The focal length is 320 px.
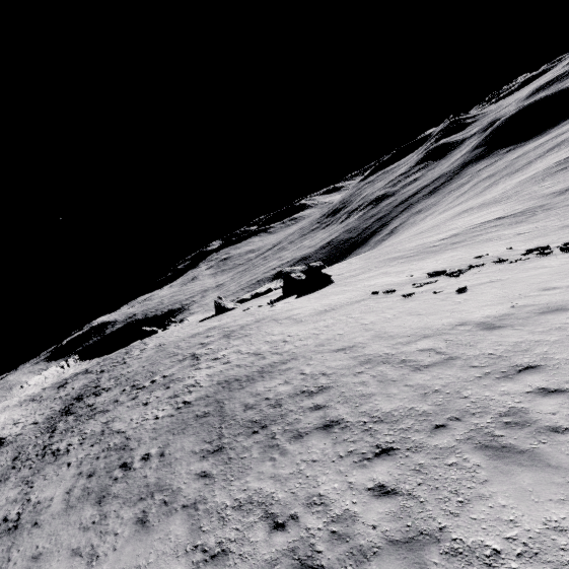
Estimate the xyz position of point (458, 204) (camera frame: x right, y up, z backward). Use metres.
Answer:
(42.65, 19.32, -82.40)

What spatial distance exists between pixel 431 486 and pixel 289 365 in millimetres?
9037

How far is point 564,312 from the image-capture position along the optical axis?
10310mm

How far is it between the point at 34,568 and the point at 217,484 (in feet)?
20.7

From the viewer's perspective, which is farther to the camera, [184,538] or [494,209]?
[494,209]

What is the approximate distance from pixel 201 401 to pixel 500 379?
12303 mm

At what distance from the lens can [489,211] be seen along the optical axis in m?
50.5

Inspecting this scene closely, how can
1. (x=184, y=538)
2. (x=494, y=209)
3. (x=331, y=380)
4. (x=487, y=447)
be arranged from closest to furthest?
(x=487, y=447)
(x=184, y=538)
(x=331, y=380)
(x=494, y=209)

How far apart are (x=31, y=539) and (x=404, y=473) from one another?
1330 centimetres

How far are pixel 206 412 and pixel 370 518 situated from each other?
9564mm

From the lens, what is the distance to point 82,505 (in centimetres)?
1130

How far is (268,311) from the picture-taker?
30292 mm

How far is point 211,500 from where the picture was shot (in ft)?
27.3

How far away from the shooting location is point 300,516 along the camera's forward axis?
6585 mm

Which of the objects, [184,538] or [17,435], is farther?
[17,435]

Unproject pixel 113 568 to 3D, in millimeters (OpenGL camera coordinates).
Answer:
(-4257, -7061, -7574)

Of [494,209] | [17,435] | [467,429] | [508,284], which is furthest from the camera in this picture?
[494,209]

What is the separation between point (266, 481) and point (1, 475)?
2368cm

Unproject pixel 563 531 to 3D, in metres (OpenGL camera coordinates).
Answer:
(3.84, -3.43, -4.47)

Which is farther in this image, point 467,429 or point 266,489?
point 266,489

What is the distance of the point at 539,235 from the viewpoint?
2819cm

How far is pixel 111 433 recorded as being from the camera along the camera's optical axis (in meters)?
17.2

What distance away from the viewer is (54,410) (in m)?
32.6
